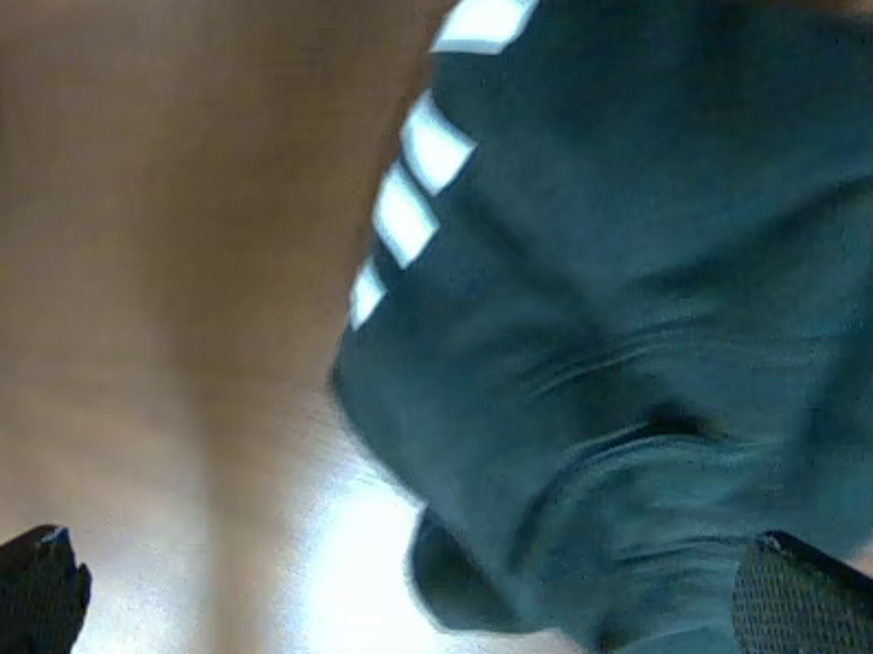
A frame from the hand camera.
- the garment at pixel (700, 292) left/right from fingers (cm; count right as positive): 7
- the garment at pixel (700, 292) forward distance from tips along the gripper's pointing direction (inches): 4
